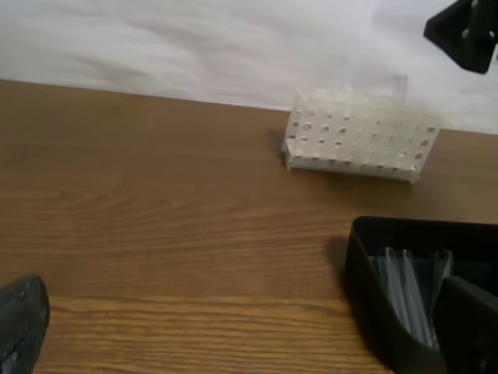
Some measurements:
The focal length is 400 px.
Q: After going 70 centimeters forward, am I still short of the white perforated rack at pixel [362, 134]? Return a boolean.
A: false
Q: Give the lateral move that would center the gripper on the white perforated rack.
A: 12.9 centimeters right
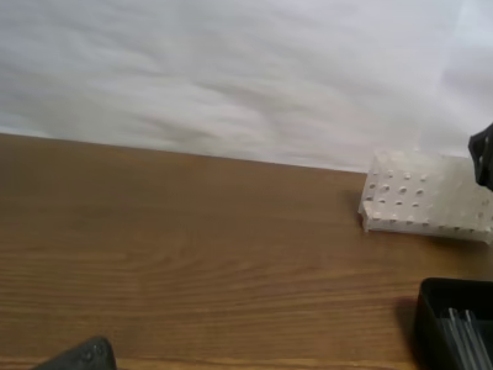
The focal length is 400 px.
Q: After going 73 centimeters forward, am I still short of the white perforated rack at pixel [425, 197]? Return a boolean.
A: false
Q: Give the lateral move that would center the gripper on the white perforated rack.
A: 12.3 centimeters right
